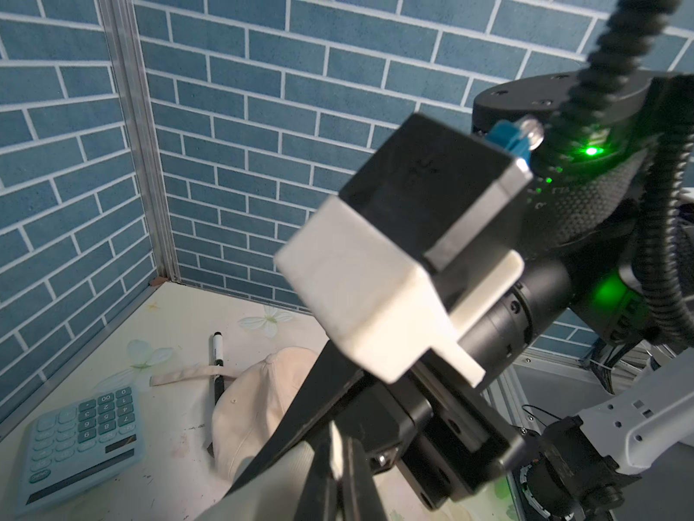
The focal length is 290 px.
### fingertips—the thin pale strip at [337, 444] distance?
About 10 mm straight-line.

